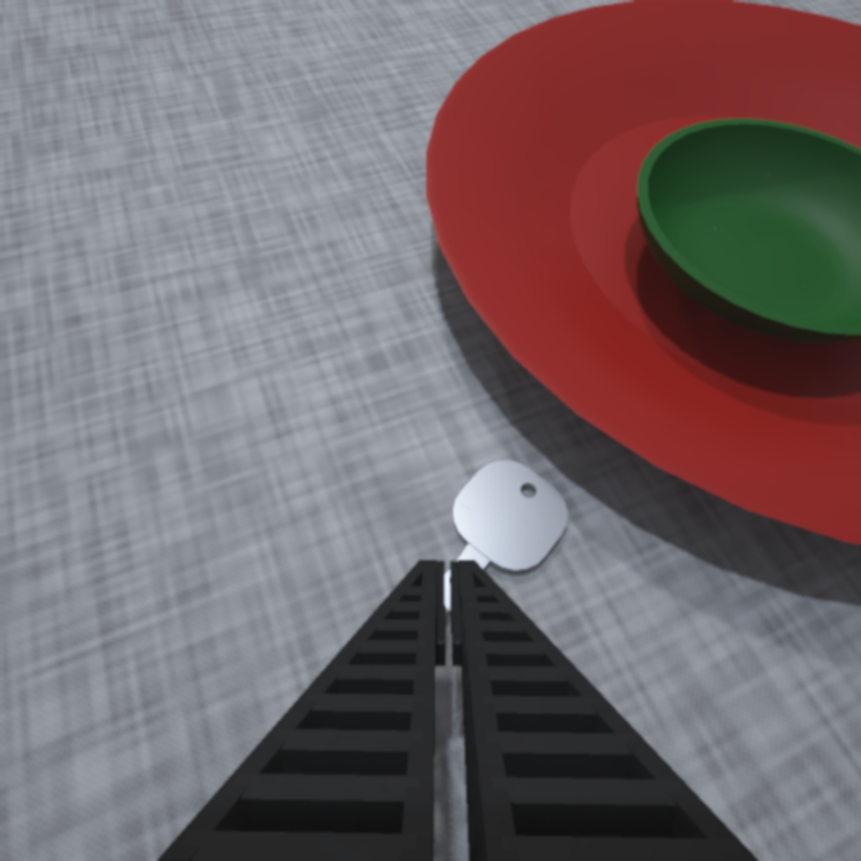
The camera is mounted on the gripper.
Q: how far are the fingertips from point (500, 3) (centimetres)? 27.4 cm
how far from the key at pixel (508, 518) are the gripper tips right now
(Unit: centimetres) 2.9 cm
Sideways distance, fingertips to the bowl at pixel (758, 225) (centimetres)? Right by 10.1 cm
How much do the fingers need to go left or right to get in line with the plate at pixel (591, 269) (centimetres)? Right by 4.5 cm
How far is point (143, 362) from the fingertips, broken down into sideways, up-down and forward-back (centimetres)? Left by 8.3 cm, up by 3.1 cm, forward by 5.5 cm
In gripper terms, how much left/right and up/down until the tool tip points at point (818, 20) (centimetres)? Right by 14.7 cm, up by 14.8 cm
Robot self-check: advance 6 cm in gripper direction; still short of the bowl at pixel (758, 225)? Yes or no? Yes
